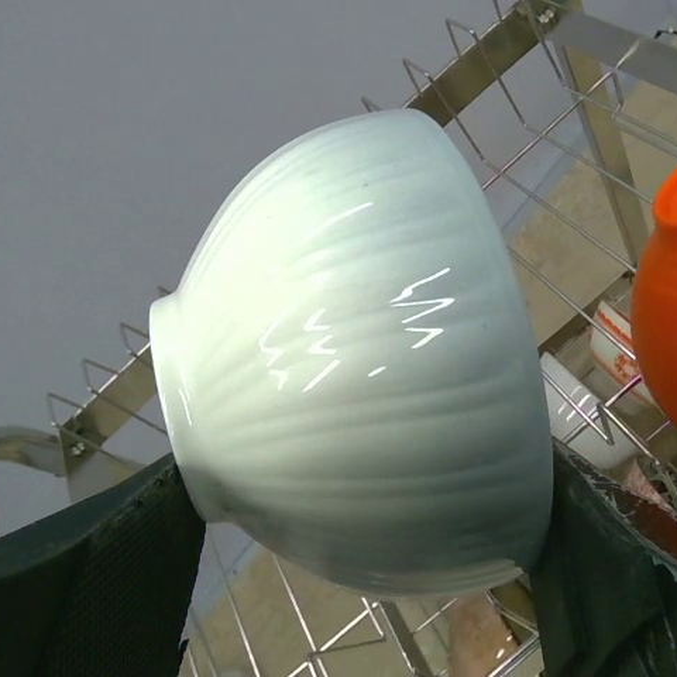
which of the silver rack at pixel (611,69) and the glossy white bowl at pixel (350,381) does the camera see from farther away
Answer: The silver rack is further away.
How much jaw opening does the glossy white bowl at pixel (350,381) require?
Answer: Somewhere near 6.8 cm.
How far is it from the glossy white bowl at pixel (350,381) over to the silver rack at pixel (611,69)?
Answer: Just about 28.1 cm.
